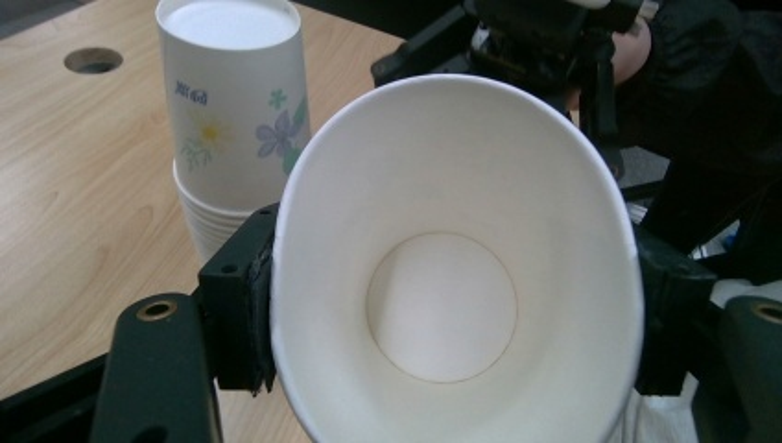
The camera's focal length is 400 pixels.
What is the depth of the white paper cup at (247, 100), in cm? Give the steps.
Physical size ≈ 5.6 cm
Edges: (168, 109), (306, 95)
Apparent size = sqrt((306 - 168)^2 + (109 - 95)^2) = 139 px
Depth = focal length * physical size / apparent size = 400 * 5.6 / 139 = 16.1 cm
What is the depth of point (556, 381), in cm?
7.9
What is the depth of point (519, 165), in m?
0.086
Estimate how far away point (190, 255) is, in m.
0.278
